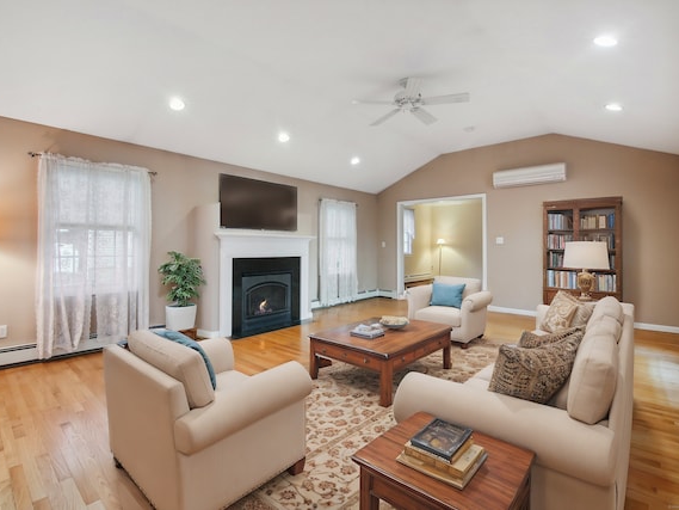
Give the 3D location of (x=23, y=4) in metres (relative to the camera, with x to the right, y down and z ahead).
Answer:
(-2.33, -1.85, 2.45)

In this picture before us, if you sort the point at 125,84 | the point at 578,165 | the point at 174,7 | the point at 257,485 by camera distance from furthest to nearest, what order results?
the point at 578,165
the point at 125,84
the point at 174,7
the point at 257,485

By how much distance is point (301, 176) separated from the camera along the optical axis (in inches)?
250

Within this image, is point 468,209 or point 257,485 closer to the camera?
point 257,485

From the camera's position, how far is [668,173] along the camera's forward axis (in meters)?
5.01

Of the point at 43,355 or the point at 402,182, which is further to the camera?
the point at 402,182

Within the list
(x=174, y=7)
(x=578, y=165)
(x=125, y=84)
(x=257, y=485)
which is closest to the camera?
(x=257, y=485)

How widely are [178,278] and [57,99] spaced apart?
7.38ft

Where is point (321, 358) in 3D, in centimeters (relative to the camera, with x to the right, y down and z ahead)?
(-18, 103, 340)

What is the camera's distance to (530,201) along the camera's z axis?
6.13m

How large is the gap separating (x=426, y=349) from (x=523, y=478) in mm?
2029

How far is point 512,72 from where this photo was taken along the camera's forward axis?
369 centimetres

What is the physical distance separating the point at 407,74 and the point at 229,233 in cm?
291

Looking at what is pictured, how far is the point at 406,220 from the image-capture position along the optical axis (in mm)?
8648

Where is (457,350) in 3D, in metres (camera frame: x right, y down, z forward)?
(1.38, 1.12, 4.09)

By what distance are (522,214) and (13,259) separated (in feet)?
23.8

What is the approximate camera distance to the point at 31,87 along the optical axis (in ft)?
10.3

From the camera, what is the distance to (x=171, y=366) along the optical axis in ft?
4.86

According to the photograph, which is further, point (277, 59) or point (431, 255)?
point (431, 255)

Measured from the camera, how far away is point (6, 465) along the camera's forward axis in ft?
6.34

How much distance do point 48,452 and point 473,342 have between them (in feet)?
13.9

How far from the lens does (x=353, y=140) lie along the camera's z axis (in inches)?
223

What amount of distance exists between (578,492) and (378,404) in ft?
5.33
